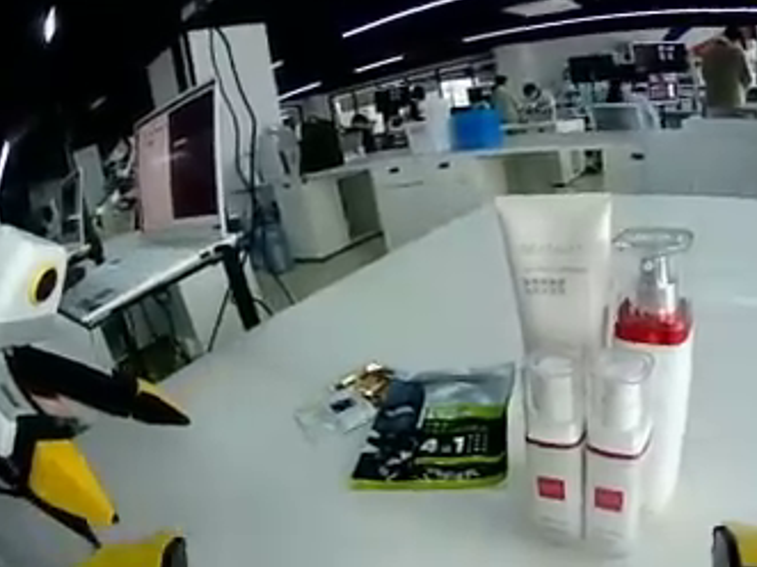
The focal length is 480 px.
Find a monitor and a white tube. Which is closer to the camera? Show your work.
Monitor: pixel (181, 193), depth ≈ 66.7 cm
White tube: pixel (556, 234), depth ≈ 23.3 cm
Comparison: 23.3 < 66.7
Closer to the camera: white tube
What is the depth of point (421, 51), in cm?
490.4
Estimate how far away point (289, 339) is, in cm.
60.7
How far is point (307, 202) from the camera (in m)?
3.530
